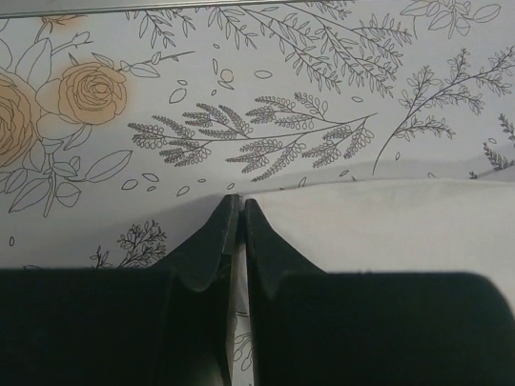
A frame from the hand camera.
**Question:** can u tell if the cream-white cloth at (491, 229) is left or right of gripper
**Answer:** Right

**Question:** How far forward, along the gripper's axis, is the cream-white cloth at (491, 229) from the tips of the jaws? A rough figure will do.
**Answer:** 1 centimetre

